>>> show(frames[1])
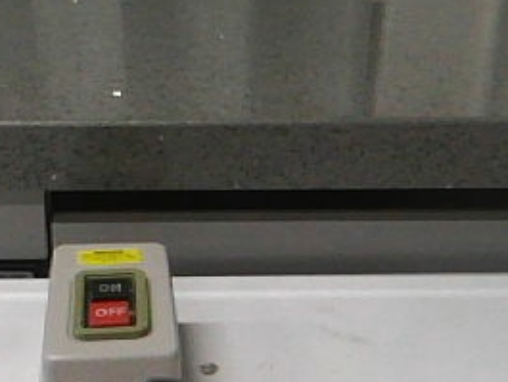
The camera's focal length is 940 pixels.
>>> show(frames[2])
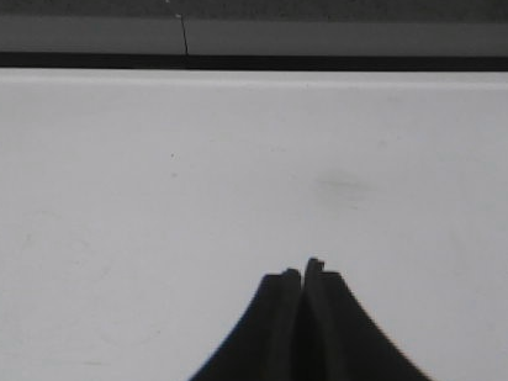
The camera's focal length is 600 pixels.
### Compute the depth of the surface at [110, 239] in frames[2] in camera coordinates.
The surface at [110, 239] in frames[2] sits about 421mm away.

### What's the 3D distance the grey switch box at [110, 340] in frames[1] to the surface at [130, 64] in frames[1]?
Best guess: 269mm.

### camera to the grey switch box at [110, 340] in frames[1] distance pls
Around 395mm.

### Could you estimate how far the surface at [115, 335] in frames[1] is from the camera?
397mm from the camera.

